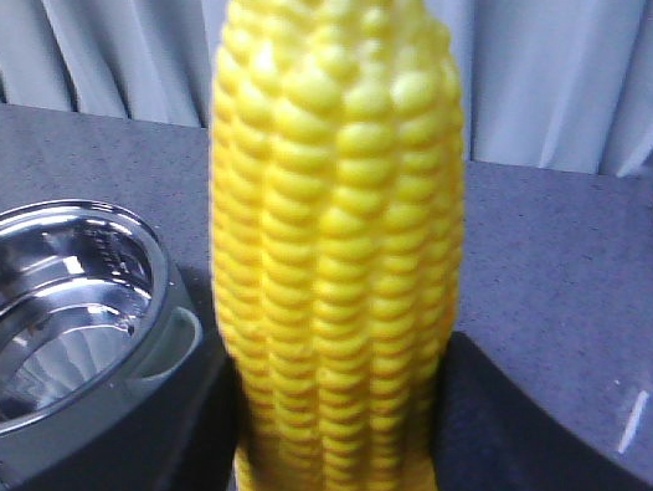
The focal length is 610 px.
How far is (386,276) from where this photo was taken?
0.288 ft

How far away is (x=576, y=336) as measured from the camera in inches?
23.02

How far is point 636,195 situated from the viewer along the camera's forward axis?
705 millimetres

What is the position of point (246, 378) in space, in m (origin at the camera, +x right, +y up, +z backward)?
(-0.013, -0.022, -0.101)

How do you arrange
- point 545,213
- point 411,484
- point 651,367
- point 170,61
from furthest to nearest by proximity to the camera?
1. point 170,61
2. point 545,213
3. point 651,367
4. point 411,484

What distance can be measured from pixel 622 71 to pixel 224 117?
66.6cm

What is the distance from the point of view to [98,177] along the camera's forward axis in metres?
0.818

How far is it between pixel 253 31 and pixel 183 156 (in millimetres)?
785

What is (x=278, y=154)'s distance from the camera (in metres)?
0.081

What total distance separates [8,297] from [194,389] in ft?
1.897

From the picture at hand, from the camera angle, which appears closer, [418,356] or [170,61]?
[418,356]

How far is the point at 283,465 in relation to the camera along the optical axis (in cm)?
7.4

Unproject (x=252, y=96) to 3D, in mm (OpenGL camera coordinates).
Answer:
(-10, 20, -80)

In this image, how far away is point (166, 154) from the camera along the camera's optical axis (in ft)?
2.753

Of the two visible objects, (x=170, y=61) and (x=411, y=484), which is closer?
(x=411, y=484)

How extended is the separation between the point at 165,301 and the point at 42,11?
1.832 feet

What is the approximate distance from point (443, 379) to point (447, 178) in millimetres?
35

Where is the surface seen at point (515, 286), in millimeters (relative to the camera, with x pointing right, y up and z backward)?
(195, -42, -632)

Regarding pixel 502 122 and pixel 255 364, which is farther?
pixel 502 122

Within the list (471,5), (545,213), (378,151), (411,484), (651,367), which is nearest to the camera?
(378,151)

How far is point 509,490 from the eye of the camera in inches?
2.88

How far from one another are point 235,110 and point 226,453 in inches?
2.15

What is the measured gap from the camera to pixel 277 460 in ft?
0.270
